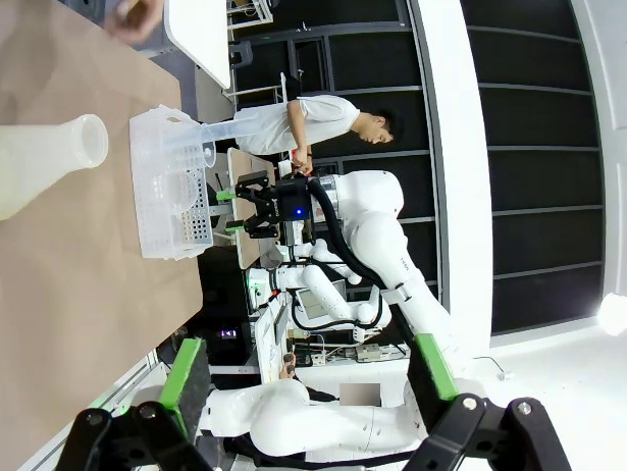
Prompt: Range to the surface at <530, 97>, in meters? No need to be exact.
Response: 4.14 meters

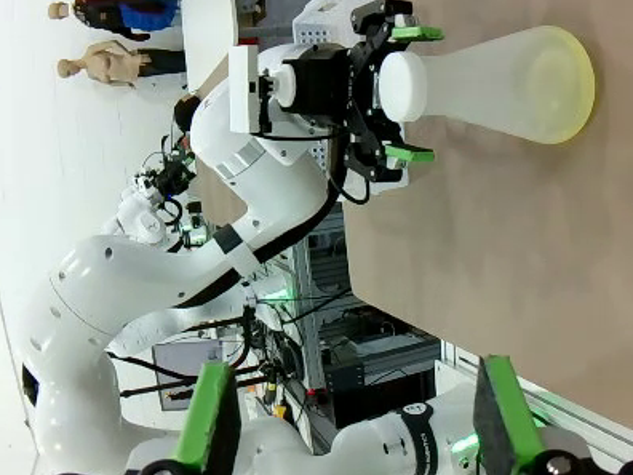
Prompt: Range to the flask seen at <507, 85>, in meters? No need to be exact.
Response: 0.41 meters

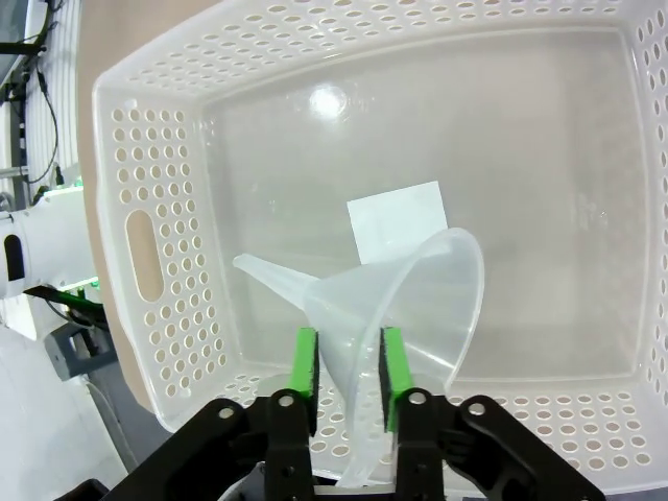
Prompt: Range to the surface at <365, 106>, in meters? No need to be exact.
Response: 0.19 meters

